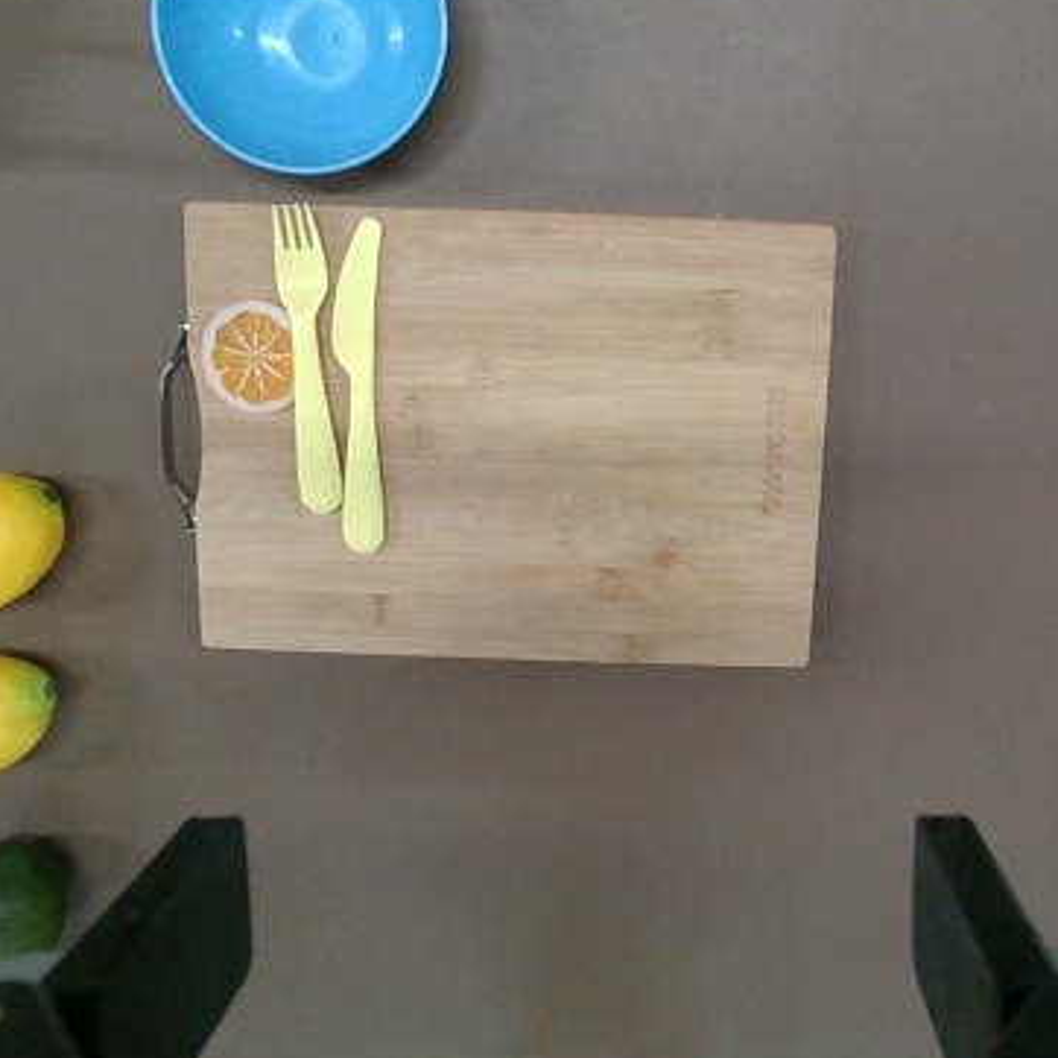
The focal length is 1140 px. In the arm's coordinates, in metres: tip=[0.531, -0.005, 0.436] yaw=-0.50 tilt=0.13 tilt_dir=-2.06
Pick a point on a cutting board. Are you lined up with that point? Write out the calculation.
Cutting board: at (603, 384)
Spot straight below the gripper: (633, 353)
Error right in the picture ≈ -0.016 m
Error up in the picture ≈ -0.016 m
Picture right, in the arm's axes = (cos(yaw), sin(yaw)) = (cos(-0.50), sin(-0.50)) = (0.878, -0.479)
Picture up, in the arm's axes = (-sin(yaw), cos(yaw)) = (0.479, 0.878)
Move = error right * picture right + error up * picture up = -0.016 * (0.878, -0.479) + (-0.016) * (0.479, 0.878) = (-0.022, -0.006) m
Target = tip + move = (0.531, -0.005) + (-0.022, -0.006) = (0.509, -0.011) m
Length of the move = sqrt((-0.022)^2 + (-0.006)^2) = 0.023 m
Lined up (within 0.02 m)? 0.023 >= 0.02, so no
